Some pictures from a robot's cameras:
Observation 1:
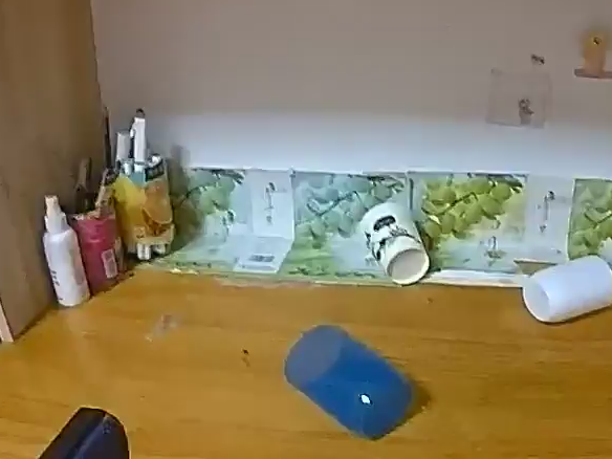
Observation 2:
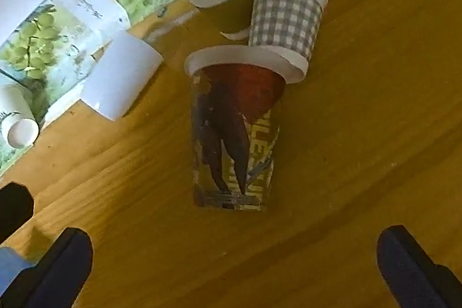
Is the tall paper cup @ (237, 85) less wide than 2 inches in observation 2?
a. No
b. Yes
a. No

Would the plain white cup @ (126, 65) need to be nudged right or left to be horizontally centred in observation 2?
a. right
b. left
a. right

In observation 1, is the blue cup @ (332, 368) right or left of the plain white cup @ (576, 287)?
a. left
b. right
a. left

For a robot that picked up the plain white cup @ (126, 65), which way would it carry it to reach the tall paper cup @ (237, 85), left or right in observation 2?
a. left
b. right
b. right

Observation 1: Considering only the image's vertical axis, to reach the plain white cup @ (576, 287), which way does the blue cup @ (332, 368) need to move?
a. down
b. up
b. up

